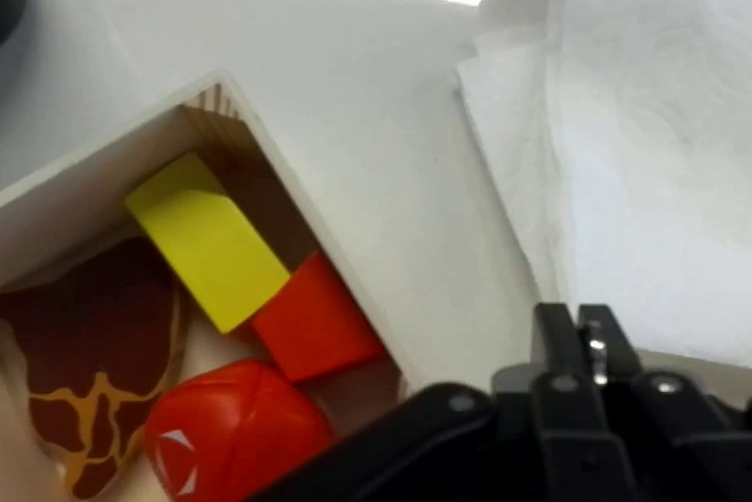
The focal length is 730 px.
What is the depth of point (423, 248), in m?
0.28
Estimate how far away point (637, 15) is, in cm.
28.1
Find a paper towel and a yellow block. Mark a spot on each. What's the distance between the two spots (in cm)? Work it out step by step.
Paper towel: pixel (682, 125), depth ≈ 27.7 cm
Yellow block: pixel (225, 264), depth ≈ 24.7 cm
Gap in the image plane ≈ 17.2 cm
Depth gap = 27.7 - 24.7 = 3.0 cm
Distance = √(gap in the image plane² + depth gap²) = √(17.2² + 3.0²) = 17.5 cm
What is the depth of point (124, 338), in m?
0.26
